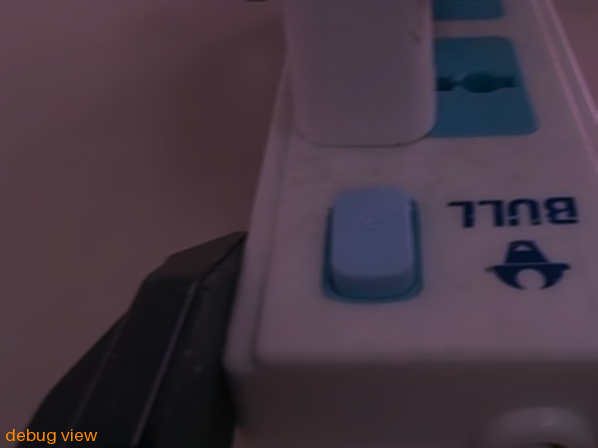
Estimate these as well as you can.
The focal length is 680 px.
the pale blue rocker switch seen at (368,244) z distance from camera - 8.7 centimeters
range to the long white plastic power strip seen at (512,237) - 8.9 centimeters
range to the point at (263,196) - 10.3 centimeters
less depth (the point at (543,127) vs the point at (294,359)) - the point at (294,359)
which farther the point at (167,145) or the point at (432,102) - the point at (167,145)
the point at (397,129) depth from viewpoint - 10.2 centimeters
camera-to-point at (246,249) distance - 9.4 centimeters
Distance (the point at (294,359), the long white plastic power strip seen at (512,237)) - 3.4 centimeters
